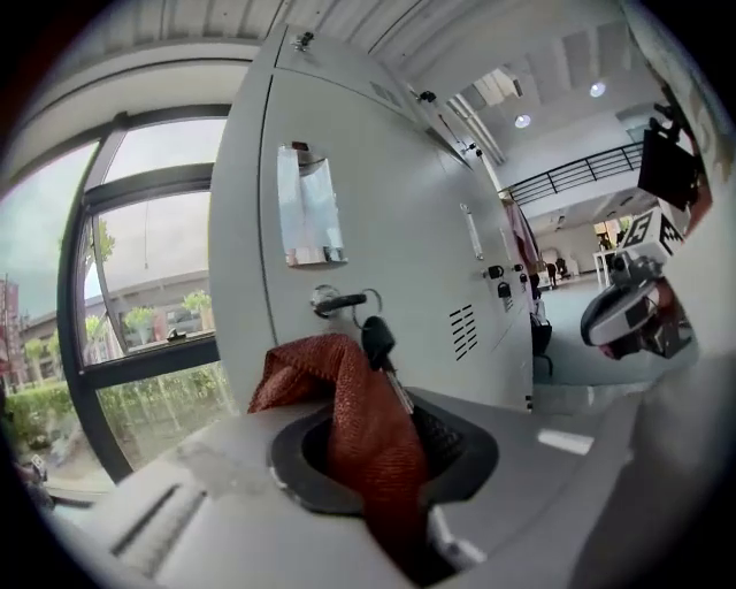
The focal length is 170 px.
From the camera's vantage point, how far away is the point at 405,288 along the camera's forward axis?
0.15 m

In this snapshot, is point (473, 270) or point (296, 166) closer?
point (296, 166)

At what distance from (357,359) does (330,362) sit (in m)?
0.01

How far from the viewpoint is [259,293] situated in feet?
0.29

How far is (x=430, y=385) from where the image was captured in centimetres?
15.8

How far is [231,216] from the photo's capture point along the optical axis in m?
0.08

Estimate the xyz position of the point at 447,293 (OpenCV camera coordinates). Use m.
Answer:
(0.089, -0.006, 0.195)

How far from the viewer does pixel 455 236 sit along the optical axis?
0.23 m

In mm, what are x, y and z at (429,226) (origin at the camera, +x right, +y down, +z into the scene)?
(69, -87, 194)

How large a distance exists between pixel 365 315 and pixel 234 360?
8.7 cm

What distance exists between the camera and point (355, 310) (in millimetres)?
122

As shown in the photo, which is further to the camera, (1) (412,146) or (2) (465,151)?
(2) (465,151)

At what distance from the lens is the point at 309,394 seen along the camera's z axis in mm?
86

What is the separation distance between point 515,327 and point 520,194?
6.16 m

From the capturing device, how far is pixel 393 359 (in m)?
0.14

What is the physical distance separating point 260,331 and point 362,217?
114mm

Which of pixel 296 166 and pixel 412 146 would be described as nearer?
pixel 296 166

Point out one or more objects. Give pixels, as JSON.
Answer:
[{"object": "cloth", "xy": [368, 426]}]
